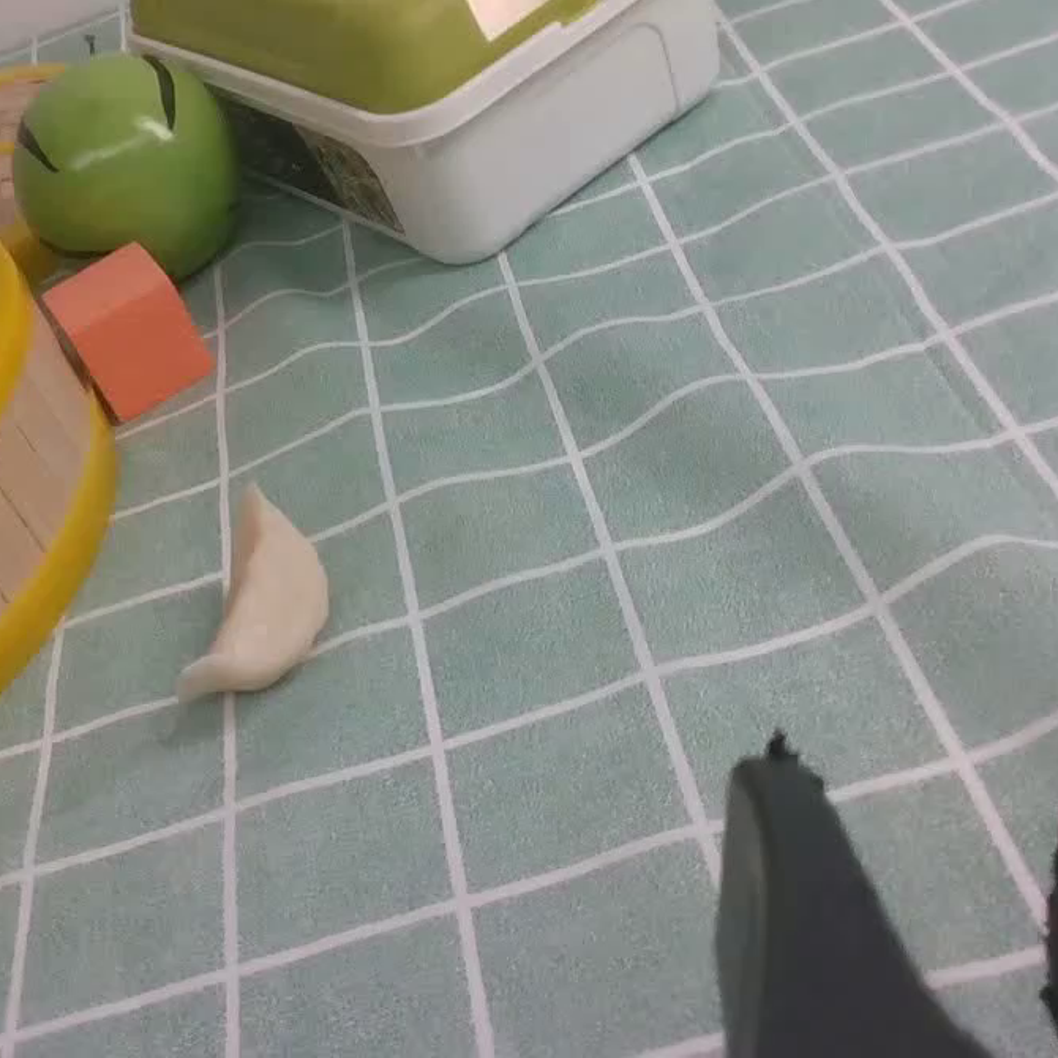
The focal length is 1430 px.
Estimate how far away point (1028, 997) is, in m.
0.225
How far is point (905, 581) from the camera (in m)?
0.292
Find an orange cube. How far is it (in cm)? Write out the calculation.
Location: (114, 305)
Edge pixels: (91, 264), (168, 398)
Span in pixels = sqrt((168 - 91)^2 + (398 - 264)^2) = 155 px
Actual span ≈ 4.7 cm
Depth = focal length * actual span / span in pixels = 1430 * 4.7 / 155 = 43.4 cm
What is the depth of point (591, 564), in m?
0.328
